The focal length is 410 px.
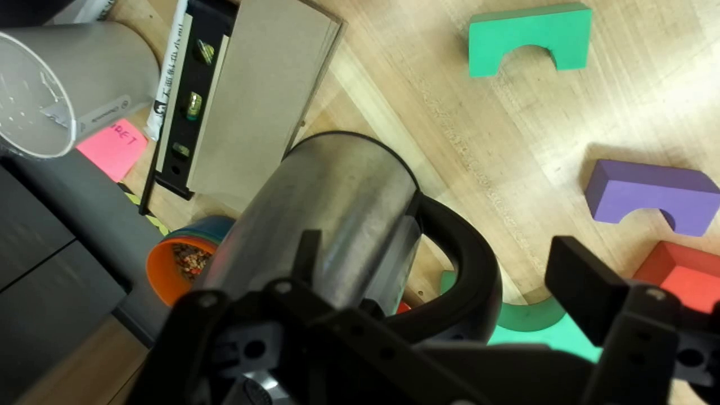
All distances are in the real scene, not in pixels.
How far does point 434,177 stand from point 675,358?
30.6cm

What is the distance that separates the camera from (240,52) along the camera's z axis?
358 mm

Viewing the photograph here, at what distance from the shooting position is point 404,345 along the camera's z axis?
0.282 feet

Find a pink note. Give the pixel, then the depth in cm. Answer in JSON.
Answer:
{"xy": [115, 150], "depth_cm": 47.4}

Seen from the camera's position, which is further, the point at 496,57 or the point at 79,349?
the point at 79,349

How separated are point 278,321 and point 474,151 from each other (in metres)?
0.294

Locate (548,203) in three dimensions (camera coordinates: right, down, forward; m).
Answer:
(0.168, 0.001, 0.369)

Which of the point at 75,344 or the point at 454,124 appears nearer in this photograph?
the point at 454,124

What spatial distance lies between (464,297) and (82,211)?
243.0 cm

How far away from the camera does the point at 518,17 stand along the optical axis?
27.3 centimetres

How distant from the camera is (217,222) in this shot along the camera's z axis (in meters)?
0.471

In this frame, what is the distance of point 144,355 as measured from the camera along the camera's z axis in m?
2.482

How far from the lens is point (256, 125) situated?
39.1 cm

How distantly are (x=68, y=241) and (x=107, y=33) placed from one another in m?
2.360

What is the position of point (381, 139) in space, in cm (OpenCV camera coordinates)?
(2.0, -5.8, 37.9)

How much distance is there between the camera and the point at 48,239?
85.48 inches

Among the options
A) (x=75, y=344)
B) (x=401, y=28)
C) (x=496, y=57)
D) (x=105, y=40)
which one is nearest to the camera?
(x=496, y=57)

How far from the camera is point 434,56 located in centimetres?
33.2
